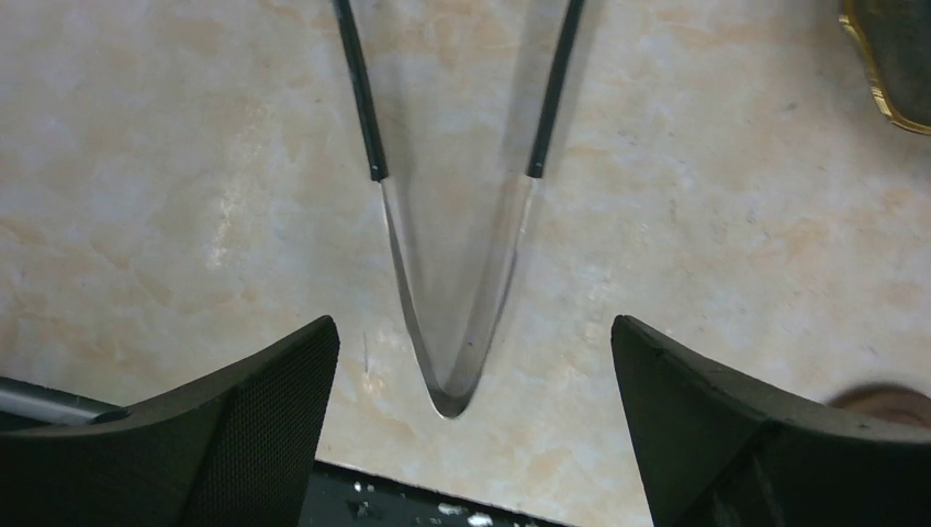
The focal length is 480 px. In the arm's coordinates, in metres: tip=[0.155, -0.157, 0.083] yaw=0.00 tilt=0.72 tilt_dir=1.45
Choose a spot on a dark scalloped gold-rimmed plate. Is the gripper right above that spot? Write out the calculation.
Dark scalloped gold-rimmed plate: pixel (887, 24)
Spot straight below the gripper: (457, 281)
Gap right in the image: about 0.161 m
Gap up in the image: about 0.106 m
Image right, in the arm's axes = (cos(yaw), sin(yaw)) = (cos(0.00), sin(0.00)) = (1.000, 0.000)
Image up, in the arm's axes = (-sin(yaw), cos(yaw)) = (0.000, 1.000)
Move = gap right * image right + gap up * image up = 0.161 * (1.000, 0.000) + 0.106 * (0.000, 1.000) = (0.161, 0.106) m
New position = tip + move = (0.155, -0.157) + (0.161, 0.106) = (0.316, -0.051) m
Length of the move = sqrt(0.161^2 + 0.106^2) = 0.193 m
Lined up (within 0.02 m)? 0.193 >= 0.02, so no
